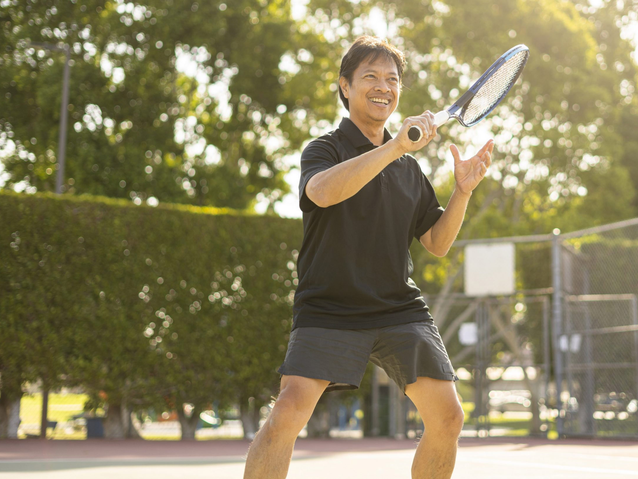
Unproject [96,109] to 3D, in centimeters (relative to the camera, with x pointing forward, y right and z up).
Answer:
(1951, -540, 316)

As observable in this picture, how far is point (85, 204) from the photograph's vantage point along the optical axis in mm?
11382

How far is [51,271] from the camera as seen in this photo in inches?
433

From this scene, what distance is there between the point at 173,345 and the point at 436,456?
8919mm

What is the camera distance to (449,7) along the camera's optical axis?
18.6 metres

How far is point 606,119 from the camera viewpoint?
20.4 m

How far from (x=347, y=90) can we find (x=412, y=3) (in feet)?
52.9

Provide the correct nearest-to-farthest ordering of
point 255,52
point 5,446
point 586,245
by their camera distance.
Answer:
1. point 5,446
2. point 586,245
3. point 255,52

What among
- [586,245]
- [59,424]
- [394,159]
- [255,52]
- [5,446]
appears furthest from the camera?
[255,52]

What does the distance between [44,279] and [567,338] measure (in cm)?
761

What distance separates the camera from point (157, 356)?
11537 millimetres

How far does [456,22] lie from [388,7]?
1877mm

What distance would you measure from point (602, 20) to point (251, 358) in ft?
55.7

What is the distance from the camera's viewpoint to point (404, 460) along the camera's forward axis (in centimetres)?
812

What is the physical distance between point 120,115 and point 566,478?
16.0m

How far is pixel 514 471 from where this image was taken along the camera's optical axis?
6.87 meters

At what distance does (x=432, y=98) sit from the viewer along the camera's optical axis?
719 inches

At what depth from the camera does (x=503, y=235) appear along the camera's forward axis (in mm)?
18587

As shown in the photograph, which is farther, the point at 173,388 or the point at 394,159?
the point at 173,388

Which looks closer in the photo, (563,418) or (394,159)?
(394,159)

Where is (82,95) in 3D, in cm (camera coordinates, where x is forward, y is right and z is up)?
(1886, -556, 339)

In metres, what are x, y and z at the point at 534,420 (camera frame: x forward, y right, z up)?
(14.73, 4.01, -3.36)

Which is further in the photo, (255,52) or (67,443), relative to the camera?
(255,52)
